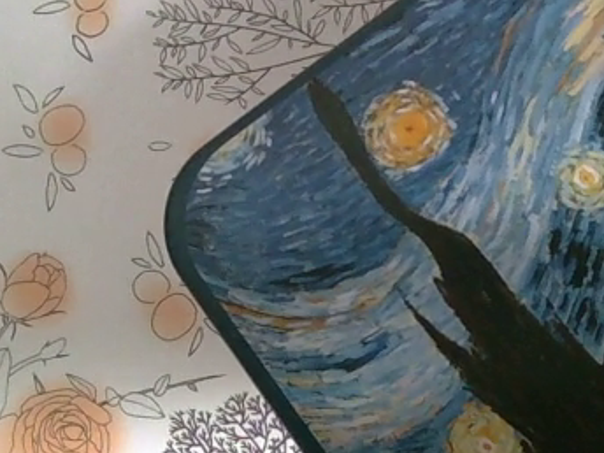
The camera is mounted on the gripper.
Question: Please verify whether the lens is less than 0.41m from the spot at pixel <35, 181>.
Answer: yes

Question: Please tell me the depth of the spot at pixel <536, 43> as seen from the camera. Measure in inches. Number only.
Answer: 3.9

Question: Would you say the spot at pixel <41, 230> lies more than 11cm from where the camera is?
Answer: yes

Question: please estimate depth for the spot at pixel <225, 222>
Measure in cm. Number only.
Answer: 10.4

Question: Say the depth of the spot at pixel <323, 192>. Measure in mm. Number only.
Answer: 102

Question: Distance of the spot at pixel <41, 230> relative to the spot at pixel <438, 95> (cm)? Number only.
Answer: 12.9

